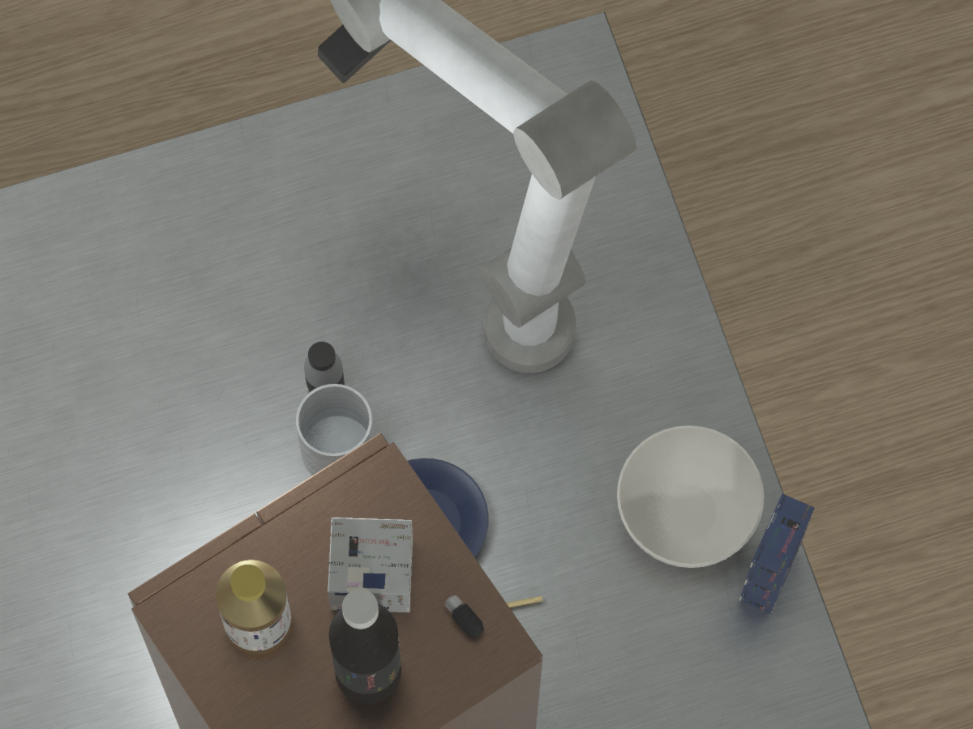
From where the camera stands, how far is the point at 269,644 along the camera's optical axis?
2.77 metres

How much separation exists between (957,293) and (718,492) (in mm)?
1174

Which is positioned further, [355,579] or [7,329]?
[7,329]

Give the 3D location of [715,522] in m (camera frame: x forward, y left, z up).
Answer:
(3.460, -0.258, -0.178)

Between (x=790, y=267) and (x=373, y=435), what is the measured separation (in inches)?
49.86

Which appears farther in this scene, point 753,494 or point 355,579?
point 753,494

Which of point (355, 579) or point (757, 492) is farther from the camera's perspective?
point (757, 492)

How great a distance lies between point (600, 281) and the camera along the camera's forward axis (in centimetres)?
356.0

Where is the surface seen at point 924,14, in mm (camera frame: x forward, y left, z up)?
(4683, -667, 534)

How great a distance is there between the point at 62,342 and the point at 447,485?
18.73 inches

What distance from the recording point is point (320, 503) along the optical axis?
2840 mm

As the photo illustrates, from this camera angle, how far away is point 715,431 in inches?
135.06

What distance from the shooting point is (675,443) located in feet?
11.34

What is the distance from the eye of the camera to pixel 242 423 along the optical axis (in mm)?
3501

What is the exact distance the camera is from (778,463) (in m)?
4.45

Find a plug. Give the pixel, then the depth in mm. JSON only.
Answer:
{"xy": [465, 616], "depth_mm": 2787}

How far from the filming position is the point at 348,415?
3.49 metres

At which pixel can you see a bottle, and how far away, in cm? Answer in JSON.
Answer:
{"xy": [254, 607], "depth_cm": 268.5}

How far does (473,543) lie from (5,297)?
61.7cm
